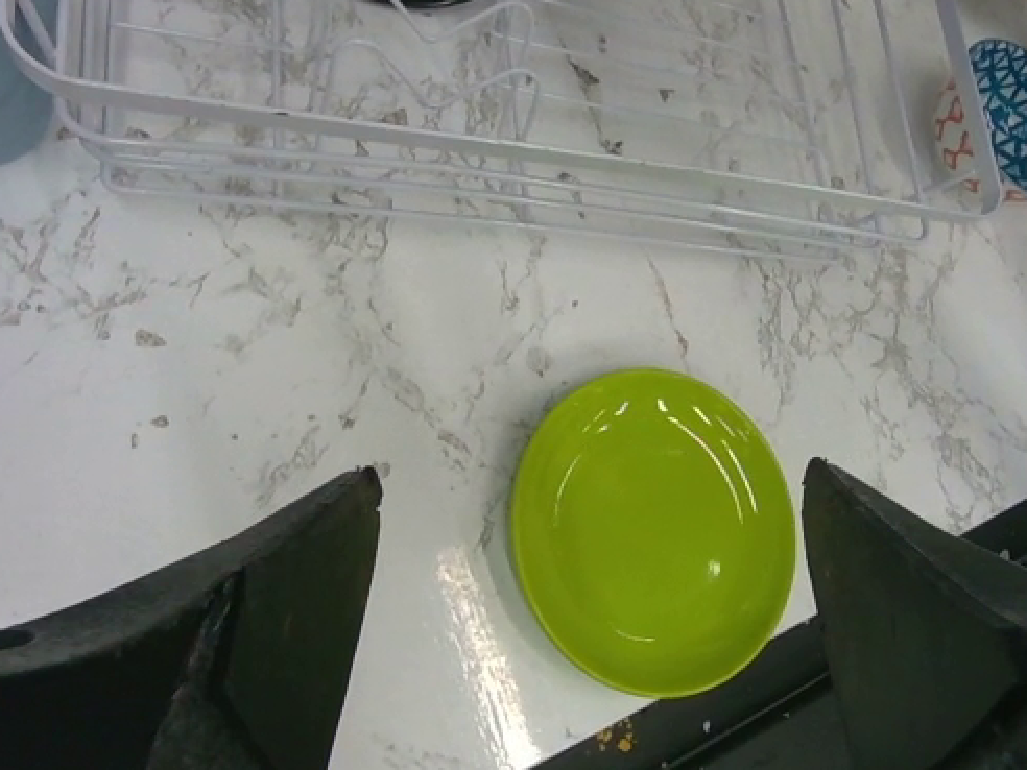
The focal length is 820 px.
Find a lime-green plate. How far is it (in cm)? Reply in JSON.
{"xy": [654, 522], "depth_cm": 39.1}
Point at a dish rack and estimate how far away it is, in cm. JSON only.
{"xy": [696, 78], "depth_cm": 48.6}
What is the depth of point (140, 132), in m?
0.340
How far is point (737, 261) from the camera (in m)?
0.464
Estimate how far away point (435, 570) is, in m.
0.347
